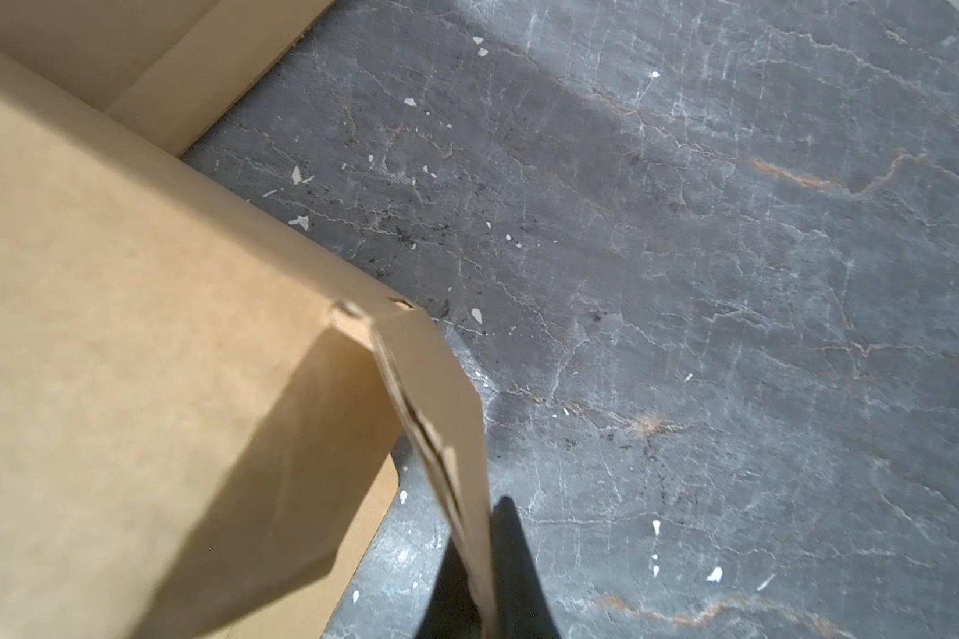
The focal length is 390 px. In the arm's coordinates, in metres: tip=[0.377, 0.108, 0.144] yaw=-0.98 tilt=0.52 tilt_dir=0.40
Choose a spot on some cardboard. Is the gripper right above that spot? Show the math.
Cardboard: at (152, 27)
Where the gripper would land: (463, 395)
Gap right in the image ~ -0.169 m
Gap up in the image ~ 0.194 m
Image right, in the arm's axes = (cos(yaw), sin(yaw)) = (cos(-0.98), sin(-0.98)) = (0.557, -0.830)
Image up, in the arm's axes = (-sin(yaw), cos(yaw)) = (0.830, 0.557)
Move = gap right * image right + gap up * image up = -0.169 * (0.557, -0.830) + 0.194 * (0.830, 0.557) = (0.067, 0.248) m
Target = tip + move = (0.377, 0.108) + (0.067, 0.248) = (0.444, 0.356) m
Distance to move = sqrt(0.067**2 + 0.248**2) = 0.257 m
Lined up (within 0.02 m)? 0.257 >= 0.02, so no
